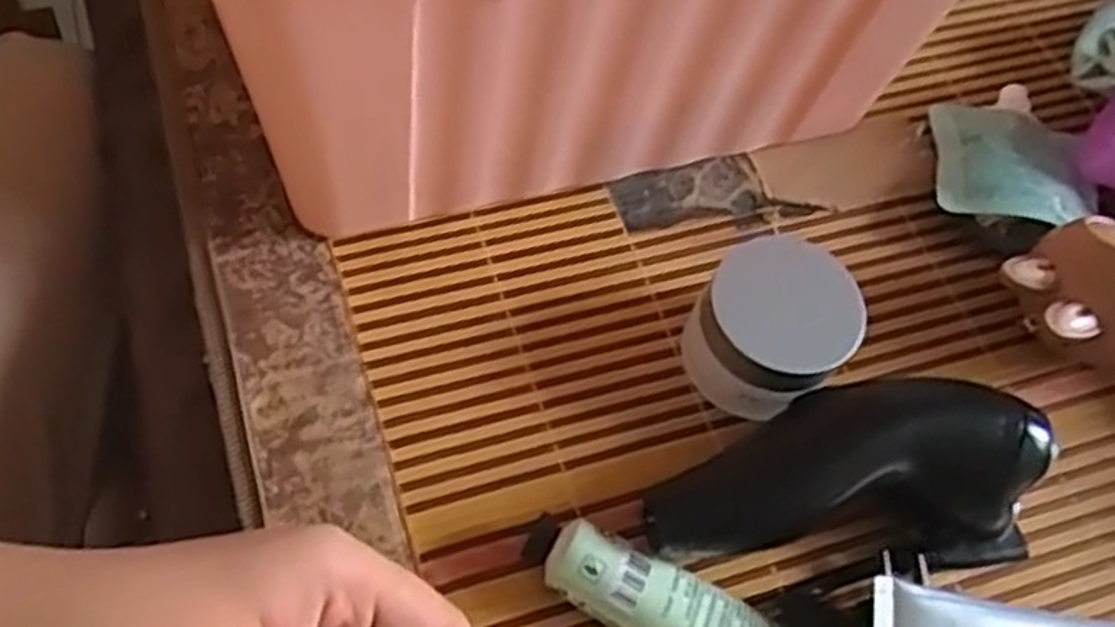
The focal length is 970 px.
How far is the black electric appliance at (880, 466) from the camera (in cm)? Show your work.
Endpoints: (683, 471), (1047, 476)
True size ≈ 12.2 cm
Size in pixels = √((1047 − 683)² + (476 − 471)²) = 364 px
Depth = focal length × true size / size in pixels = 970 × 12.2 / 364 = 32.5 cm
